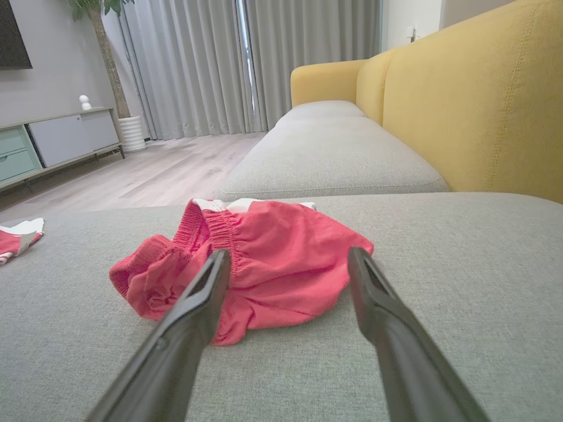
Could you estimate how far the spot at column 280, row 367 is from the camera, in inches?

Looks like 8 inches.

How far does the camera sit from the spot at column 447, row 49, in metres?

It's 0.75 metres away.

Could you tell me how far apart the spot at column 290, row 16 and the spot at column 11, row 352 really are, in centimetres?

Estimated: 384 centimetres.

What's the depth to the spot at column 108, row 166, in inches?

About 108 inches from the camera.

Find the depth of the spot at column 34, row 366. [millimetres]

Looks like 214 millimetres.

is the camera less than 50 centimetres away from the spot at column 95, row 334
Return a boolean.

True

